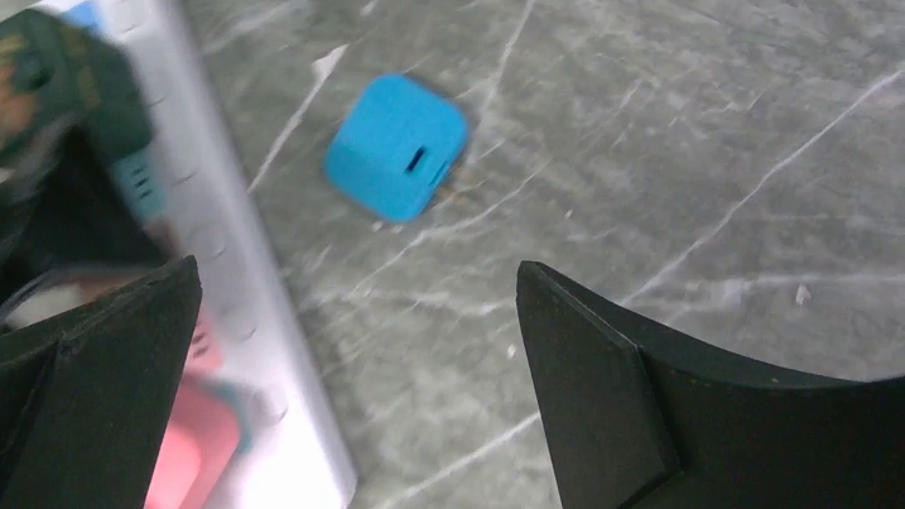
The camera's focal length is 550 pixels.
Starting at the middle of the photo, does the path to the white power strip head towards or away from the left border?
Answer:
towards
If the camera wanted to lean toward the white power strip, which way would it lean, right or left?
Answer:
left
